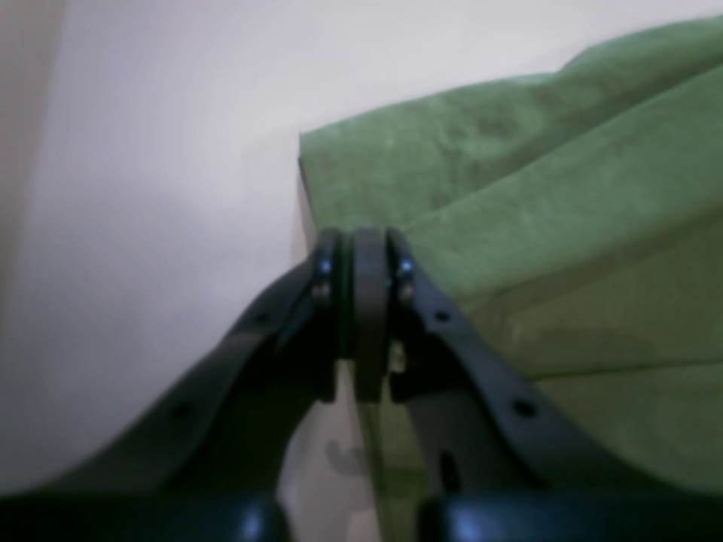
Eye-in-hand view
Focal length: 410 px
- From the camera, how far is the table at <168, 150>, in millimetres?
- The depth is 191 millimetres.
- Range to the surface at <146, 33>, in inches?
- That's 7 inches.
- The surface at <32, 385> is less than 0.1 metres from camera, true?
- no
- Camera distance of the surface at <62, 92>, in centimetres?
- I'd say 20 centimetres.
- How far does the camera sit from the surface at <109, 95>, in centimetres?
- About 19 centimetres from the camera.
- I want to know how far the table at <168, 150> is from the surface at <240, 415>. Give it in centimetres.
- It's about 16 centimetres.
